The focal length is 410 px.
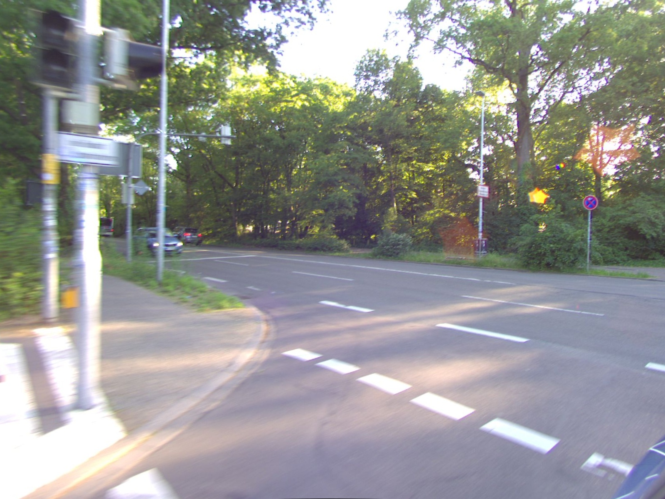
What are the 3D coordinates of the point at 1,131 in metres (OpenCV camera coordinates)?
(-15.09, -5.19, 18.75)

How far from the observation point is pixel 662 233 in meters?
22.5

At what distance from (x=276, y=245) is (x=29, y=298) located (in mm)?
26682

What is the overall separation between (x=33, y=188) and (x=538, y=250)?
31259mm

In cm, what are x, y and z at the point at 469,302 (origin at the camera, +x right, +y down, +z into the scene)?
(292, 110, 883)

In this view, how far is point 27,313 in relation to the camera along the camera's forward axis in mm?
6262

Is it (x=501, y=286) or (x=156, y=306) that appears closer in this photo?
(x=156, y=306)

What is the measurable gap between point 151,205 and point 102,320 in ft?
172

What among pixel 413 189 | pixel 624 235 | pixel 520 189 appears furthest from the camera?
pixel 413 189

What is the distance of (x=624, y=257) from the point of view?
22.3m

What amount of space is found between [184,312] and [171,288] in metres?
2.62

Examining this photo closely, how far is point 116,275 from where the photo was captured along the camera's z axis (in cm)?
1151

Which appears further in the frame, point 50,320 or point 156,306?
point 156,306

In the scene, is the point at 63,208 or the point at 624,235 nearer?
the point at 63,208

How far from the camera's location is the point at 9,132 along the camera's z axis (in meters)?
19.5

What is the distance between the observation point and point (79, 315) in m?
6.36

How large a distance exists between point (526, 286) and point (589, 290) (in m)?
1.45

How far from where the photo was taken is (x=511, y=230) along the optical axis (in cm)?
2725

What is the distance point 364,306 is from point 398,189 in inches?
1165

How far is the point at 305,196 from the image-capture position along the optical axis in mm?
29108

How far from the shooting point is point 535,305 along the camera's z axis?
863cm

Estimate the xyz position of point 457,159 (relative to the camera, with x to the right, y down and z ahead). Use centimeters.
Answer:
(961, -668, 3169)

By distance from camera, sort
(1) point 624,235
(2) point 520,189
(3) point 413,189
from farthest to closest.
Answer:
(3) point 413,189, (2) point 520,189, (1) point 624,235
